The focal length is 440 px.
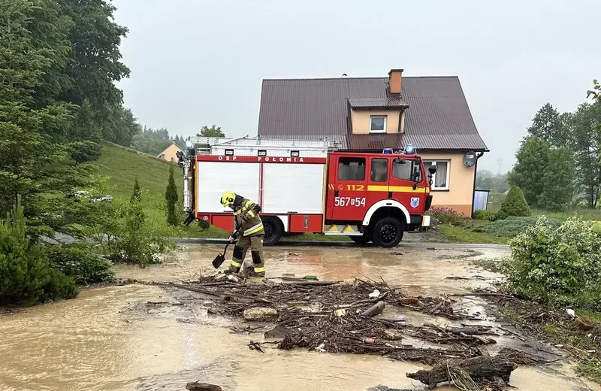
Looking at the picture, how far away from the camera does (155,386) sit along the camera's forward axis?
3.87 metres

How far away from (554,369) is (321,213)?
845 centimetres

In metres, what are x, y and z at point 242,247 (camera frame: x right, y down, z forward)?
(-1.14, 1.02, 8.58)

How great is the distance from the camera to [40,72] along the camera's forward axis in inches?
277

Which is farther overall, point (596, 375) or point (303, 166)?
point (303, 166)

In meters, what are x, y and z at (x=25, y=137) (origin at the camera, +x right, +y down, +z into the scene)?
(-4.30, -0.90, 6.87)

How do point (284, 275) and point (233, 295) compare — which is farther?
point (284, 275)

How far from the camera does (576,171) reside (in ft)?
149

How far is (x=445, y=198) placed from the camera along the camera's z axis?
20.5 m

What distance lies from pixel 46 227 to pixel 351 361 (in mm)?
5295

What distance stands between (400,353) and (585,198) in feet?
157

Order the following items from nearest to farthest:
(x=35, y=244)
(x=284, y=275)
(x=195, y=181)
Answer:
(x=35, y=244) < (x=284, y=275) < (x=195, y=181)

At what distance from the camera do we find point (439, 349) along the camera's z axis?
4.79 meters

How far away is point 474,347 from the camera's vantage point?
192 inches

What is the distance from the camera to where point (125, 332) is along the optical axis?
17.1 feet

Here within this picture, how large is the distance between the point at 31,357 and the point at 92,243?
3.98m

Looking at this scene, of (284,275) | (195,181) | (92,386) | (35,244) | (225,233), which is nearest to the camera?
(92,386)

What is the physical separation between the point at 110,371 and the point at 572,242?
643 cm

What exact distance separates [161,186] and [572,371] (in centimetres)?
3075

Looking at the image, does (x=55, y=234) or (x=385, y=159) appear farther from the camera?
(x=385, y=159)

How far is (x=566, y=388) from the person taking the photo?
4.08 metres

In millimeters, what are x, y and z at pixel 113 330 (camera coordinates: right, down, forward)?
(-2258, 1624, 5285)

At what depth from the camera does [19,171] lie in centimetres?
712
